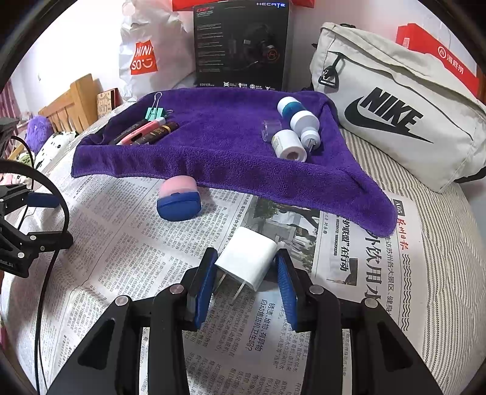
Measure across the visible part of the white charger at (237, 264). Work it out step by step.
True span ≈ 2.8 cm
Endpoints: (220, 256), (263, 278)
Span in the image = √((263 - 220)² + (278 - 256)²) = 48 px
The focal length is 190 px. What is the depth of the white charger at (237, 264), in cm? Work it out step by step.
Depth = focal length × true span / span in the image = 190 × 2.8 / 48 = 11.1 cm
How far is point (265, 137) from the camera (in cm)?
20.6
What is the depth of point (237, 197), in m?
0.162
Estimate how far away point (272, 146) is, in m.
0.205
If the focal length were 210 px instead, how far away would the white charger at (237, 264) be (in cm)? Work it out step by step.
Depth = focal length × true span / span in the image = 210 × 2.8 / 48 = 12.2 cm
